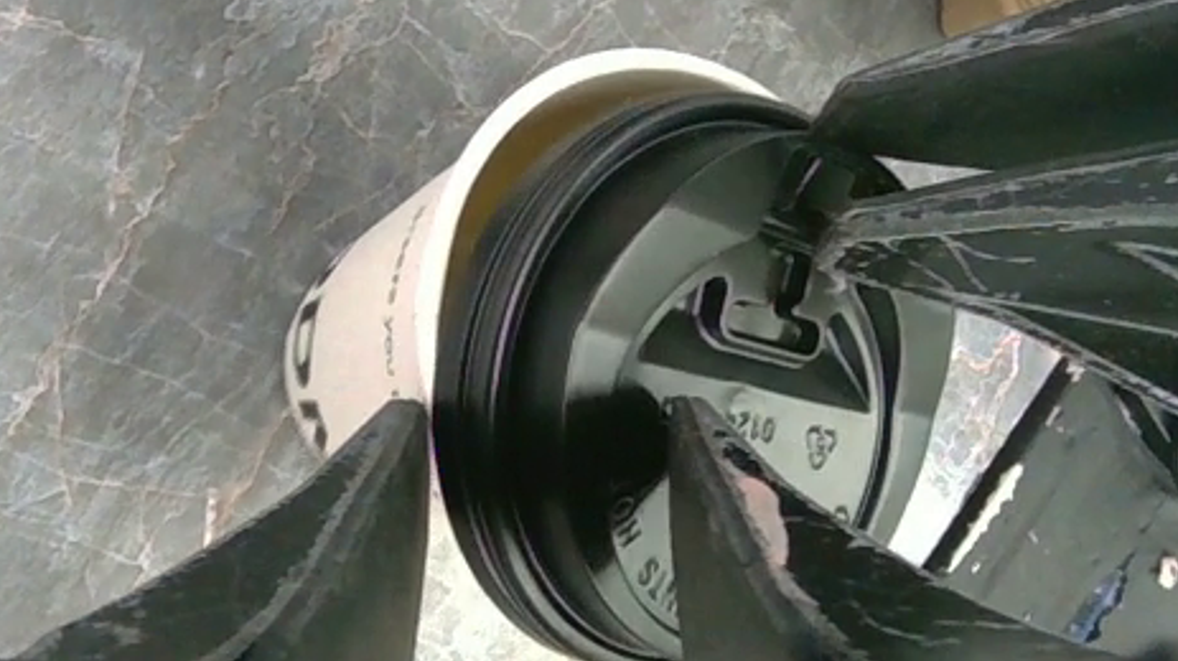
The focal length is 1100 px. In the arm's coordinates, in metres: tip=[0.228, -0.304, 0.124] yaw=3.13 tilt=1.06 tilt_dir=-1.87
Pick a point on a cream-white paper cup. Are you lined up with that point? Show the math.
Cream-white paper cup: at (357, 359)
Spot straight below the gripper: (544, 425)
Error right in the picture ~ -0.012 m
Error up in the picture ~ 0.011 m
Picture right, in the arm's axes = (cos(yaw), sin(yaw)) = (cos(3.13), sin(3.13)) = (-1.000, 0.012)
Picture up, in the arm's axes = (-sin(yaw), cos(yaw)) = (-0.012, -1.000)
Move = error right * picture right + error up * picture up = -0.012 * (-1.000, 0.012) + 0.011 * (-0.012, -1.000) = (0.012, -0.011) m
New position = tip + move = (0.228, -0.304) + (0.012, -0.011) = (0.240, -0.315) m
Length of the move = sqrt(0.012**2 + (-0.011)**2) = 0.016 m
Lined up (within 0.02 m)? 0.016 < 0.02, so yes
